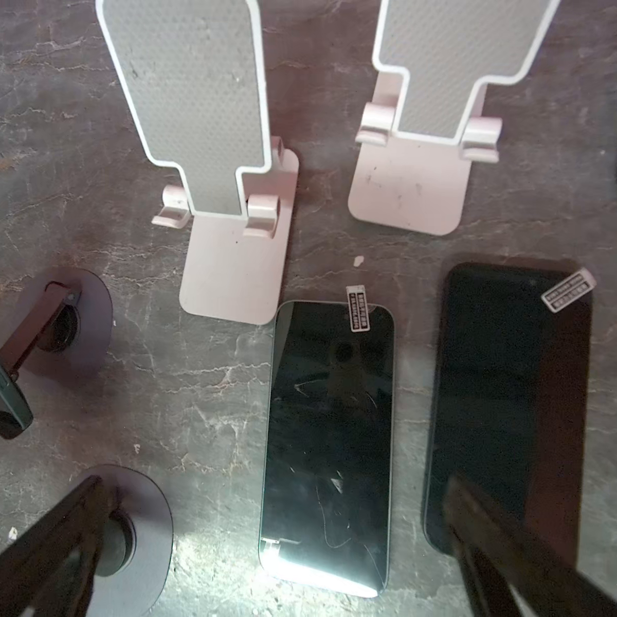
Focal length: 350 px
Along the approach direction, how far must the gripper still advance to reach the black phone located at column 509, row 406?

approx. 7.7 cm

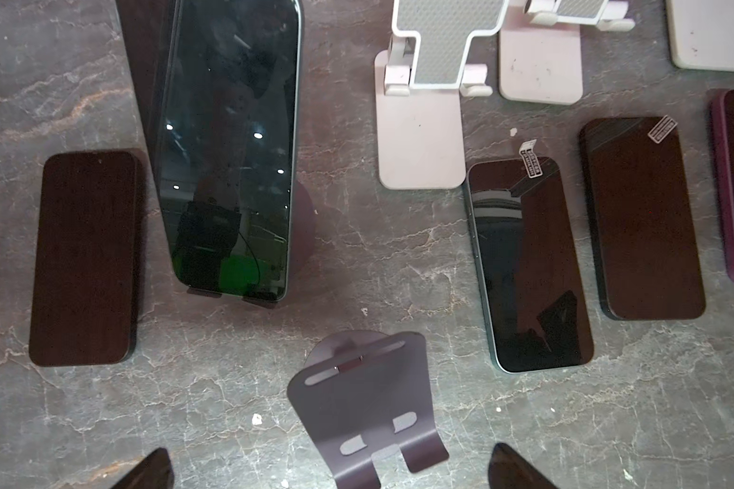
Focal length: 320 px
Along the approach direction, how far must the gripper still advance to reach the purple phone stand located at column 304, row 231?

approx. 17.3 cm

